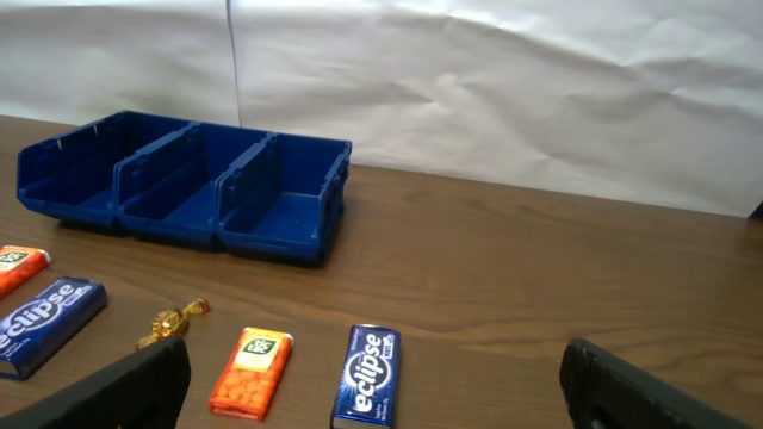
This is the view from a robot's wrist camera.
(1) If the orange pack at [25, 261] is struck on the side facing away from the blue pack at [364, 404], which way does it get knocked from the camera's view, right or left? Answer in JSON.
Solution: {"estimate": "right"}
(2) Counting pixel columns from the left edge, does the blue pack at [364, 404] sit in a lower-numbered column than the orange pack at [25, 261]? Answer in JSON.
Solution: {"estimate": "no"}
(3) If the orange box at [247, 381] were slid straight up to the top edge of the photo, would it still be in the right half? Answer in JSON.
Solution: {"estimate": "no"}
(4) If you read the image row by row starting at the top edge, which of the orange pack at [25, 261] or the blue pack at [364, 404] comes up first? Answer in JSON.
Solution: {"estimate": "the orange pack"}
